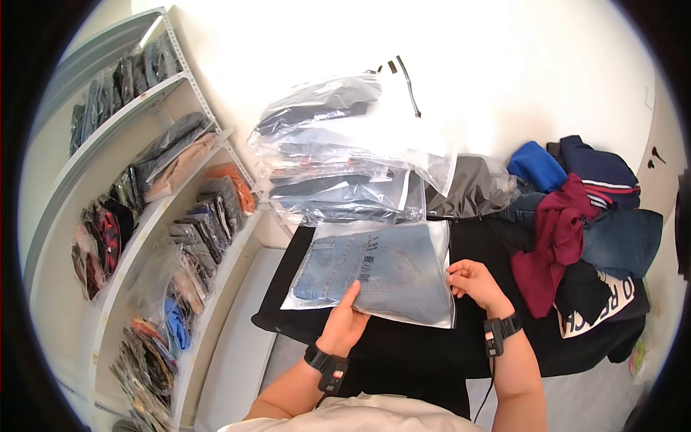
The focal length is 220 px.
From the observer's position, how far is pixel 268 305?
1.639 feet

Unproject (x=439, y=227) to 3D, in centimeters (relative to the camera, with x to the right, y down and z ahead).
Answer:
(20.3, 0.7, 52.2)

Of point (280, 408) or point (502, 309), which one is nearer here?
point (280, 408)

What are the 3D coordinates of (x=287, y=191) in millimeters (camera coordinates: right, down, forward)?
(-181, -86, 554)

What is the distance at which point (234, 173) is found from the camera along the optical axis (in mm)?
917

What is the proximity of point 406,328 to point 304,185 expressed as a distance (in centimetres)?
41.2

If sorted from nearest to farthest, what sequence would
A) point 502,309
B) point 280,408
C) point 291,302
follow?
point 280,408 < point 502,309 < point 291,302

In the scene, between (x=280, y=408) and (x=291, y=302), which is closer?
(x=280, y=408)

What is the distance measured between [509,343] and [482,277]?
14.1cm

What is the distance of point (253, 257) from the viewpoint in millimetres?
1474

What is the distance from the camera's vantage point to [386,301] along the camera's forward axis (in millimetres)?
400

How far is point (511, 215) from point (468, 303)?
23.5 cm

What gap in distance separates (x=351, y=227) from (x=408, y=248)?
0.558ft

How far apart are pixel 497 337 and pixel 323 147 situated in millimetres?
491

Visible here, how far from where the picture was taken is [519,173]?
0.532m

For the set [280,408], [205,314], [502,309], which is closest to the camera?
[280,408]

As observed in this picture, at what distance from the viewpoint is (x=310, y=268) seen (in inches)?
19.25

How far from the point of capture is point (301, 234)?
0.626 m

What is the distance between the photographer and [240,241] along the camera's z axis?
2.999 ft

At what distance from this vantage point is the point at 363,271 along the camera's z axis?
17.70 inches

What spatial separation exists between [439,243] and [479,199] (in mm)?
166

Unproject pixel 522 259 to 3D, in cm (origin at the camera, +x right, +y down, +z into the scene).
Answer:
(38.8, 8.2, 41.1)
